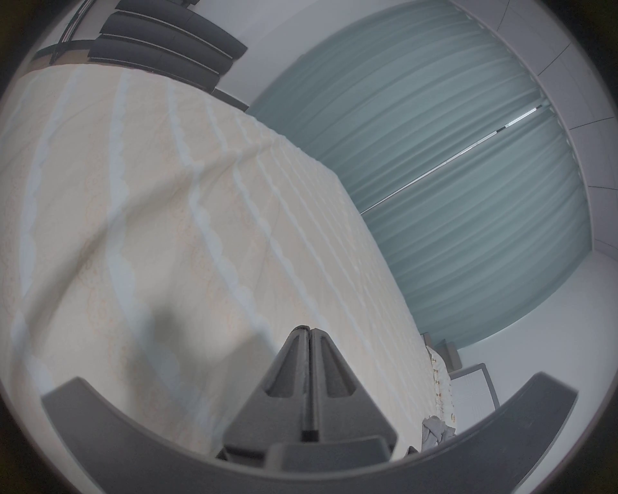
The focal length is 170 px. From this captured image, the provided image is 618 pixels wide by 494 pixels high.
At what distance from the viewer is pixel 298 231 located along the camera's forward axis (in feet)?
0.839

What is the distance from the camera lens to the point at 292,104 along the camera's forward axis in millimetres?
1263

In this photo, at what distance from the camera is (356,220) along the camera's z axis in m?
0.773

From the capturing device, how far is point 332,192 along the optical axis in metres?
0.642

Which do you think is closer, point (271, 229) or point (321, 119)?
point (271, 229)

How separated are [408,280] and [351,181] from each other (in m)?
0.925

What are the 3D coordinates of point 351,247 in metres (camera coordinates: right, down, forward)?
(0.118, 0.005, 0.451)

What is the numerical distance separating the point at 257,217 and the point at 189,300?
0.123 m

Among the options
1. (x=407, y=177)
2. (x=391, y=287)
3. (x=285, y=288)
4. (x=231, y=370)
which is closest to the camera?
(x=231, y=370)

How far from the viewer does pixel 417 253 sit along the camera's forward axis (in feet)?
3.804

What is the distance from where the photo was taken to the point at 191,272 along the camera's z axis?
0.103m

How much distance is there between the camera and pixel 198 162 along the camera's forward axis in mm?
145

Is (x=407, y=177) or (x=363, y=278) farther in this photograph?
(x=407, y=177)

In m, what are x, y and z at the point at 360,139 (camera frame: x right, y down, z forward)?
(0.407, -0.830, 1.128)

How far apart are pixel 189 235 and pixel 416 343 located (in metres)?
1.031

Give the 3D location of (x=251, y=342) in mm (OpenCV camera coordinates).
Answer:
(-44, 74, 113)

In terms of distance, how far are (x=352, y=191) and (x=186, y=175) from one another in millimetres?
1273

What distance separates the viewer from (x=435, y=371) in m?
0.802

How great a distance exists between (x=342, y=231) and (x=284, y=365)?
1.388 feet

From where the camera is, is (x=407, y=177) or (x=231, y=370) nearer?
(x=231, y=370)

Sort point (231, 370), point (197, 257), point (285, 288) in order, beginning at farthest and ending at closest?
1. point (285, 288)
2. point (197, 257)
3. point (231, 370)

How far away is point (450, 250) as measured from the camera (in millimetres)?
1044

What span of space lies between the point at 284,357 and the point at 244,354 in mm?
59
